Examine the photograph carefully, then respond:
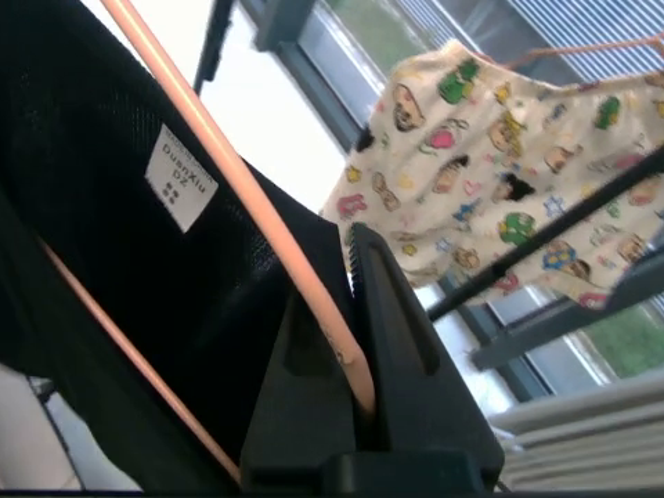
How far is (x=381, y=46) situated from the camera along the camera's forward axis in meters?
1.580

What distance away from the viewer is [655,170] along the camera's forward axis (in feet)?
1.584

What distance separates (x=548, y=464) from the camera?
1209 mm

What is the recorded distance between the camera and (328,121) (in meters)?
1.766

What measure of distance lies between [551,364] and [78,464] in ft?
4.353

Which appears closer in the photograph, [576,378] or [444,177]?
[444,177]

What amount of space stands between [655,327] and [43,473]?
54.09 inches

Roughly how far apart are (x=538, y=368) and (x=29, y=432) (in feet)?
4.553

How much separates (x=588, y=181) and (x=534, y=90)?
155 mm

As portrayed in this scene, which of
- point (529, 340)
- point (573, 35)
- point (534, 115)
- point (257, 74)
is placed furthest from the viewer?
point (257, 74)

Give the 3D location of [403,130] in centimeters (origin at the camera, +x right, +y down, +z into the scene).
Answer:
(8.1, -13.6, 52.0)

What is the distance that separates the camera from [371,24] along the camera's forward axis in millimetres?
1584

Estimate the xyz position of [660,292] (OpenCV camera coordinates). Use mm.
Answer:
(726, 96, 1028)

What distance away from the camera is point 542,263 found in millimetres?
678

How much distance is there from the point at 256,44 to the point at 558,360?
1606 millimetres

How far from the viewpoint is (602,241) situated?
0.641 m

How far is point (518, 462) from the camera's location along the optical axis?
1.277m

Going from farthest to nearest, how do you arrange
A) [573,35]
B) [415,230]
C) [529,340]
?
[529,340], [573,35], [415,230]

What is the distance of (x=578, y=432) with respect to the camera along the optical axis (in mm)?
1136

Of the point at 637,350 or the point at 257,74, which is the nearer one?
the point at 637,350

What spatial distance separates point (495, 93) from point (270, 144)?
120.0 centimetres

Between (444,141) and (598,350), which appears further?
(598,350)

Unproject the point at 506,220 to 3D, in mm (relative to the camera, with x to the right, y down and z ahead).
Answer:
(242, -40, 638)
